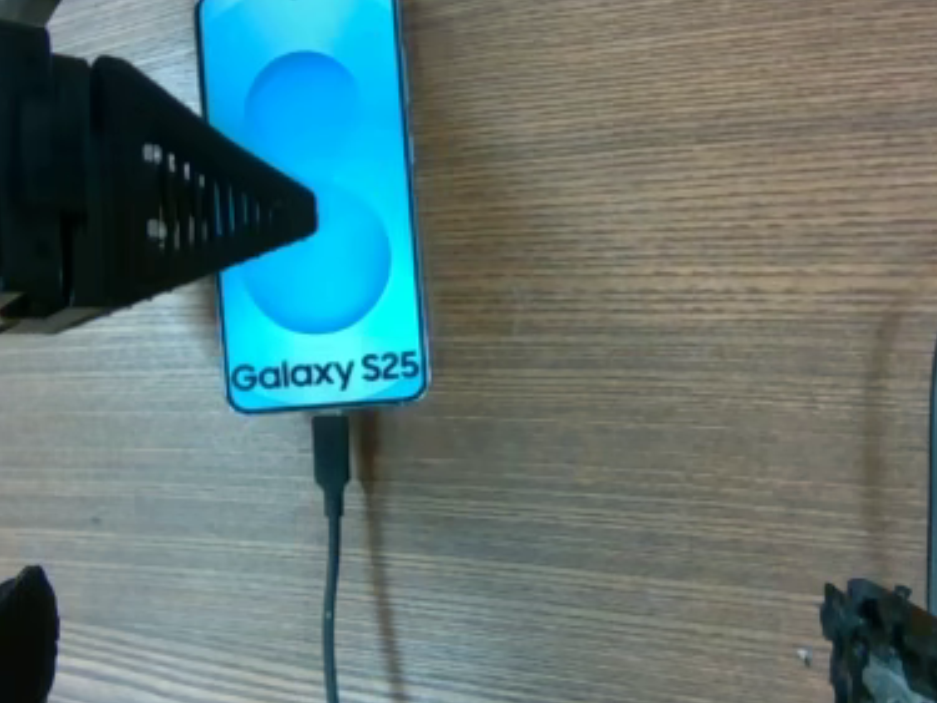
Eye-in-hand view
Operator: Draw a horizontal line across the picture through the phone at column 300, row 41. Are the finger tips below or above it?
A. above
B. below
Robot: B.
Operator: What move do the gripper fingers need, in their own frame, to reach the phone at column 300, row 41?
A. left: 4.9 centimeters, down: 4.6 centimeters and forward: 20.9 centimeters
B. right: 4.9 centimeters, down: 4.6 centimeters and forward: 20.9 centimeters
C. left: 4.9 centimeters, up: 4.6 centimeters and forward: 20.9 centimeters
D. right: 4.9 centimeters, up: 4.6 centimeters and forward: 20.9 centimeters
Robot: C.
